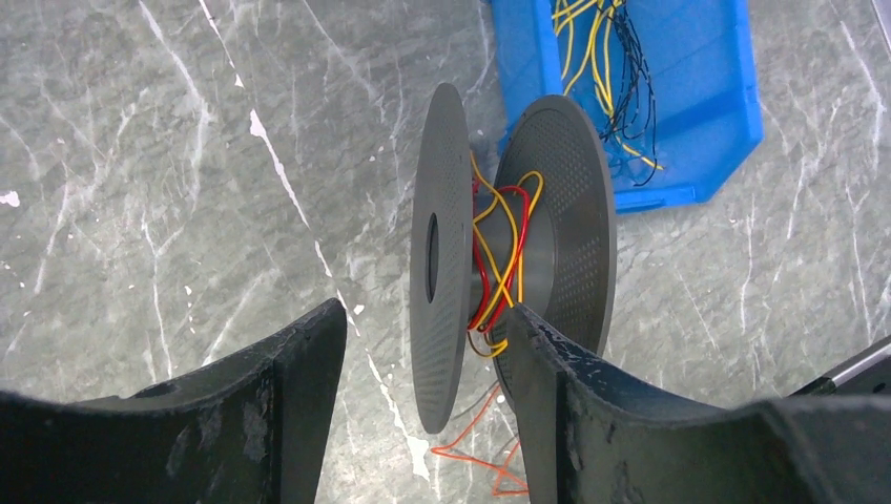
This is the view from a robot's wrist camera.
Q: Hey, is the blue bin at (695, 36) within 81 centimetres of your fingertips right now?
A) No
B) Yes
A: B) Yes
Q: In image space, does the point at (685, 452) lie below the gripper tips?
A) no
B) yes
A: B) yes
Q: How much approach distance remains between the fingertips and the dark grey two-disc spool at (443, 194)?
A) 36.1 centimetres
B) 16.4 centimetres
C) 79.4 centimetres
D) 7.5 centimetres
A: D) 7.5 centimetres
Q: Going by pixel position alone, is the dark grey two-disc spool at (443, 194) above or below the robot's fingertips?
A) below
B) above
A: B) above
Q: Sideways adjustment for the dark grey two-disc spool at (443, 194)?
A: Right: 0.5 centimetres
